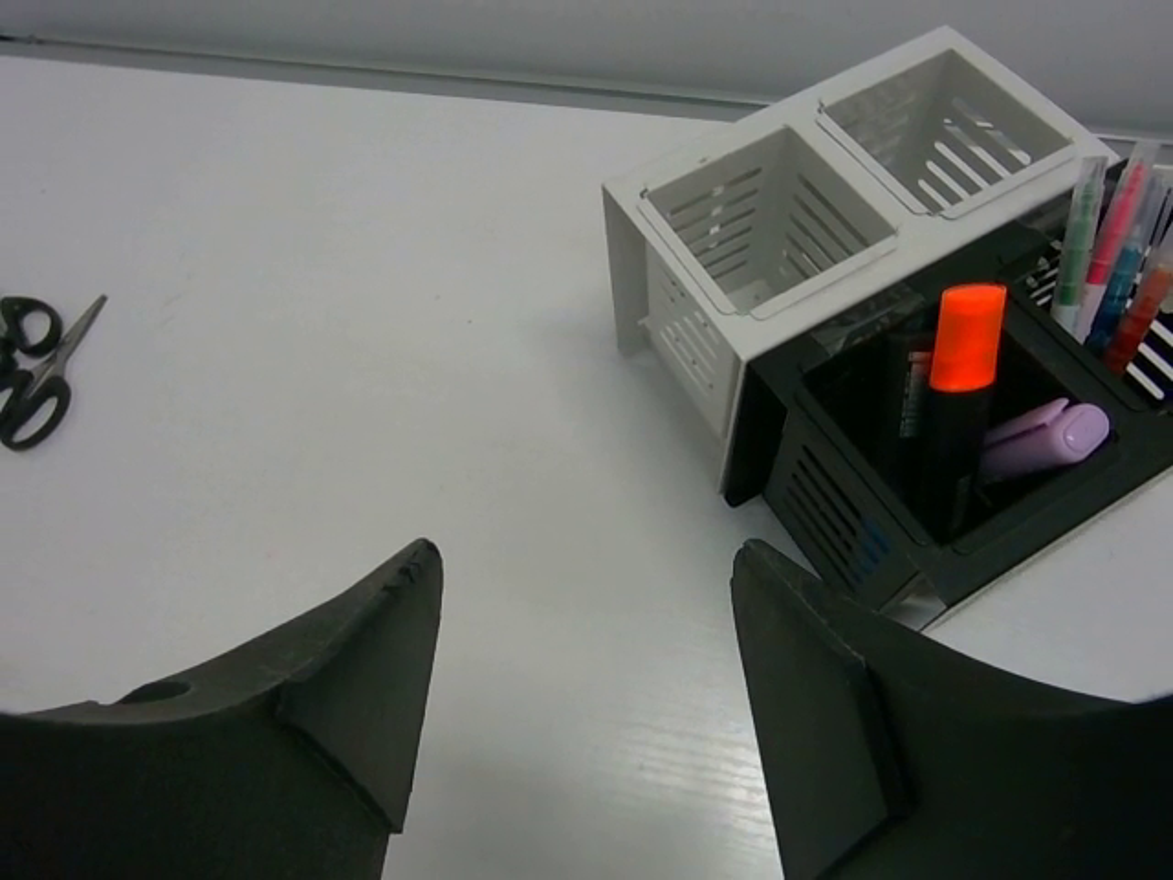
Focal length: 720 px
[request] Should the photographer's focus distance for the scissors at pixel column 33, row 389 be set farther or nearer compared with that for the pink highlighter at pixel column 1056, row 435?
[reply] farther
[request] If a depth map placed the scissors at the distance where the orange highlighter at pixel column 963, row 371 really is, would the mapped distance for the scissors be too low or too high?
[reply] too low
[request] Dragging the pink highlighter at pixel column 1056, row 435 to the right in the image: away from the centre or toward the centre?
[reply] away from the centre
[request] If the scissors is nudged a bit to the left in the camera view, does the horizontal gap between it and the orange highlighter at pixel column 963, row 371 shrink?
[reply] no
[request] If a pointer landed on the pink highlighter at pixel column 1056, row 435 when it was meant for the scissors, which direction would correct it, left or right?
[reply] left
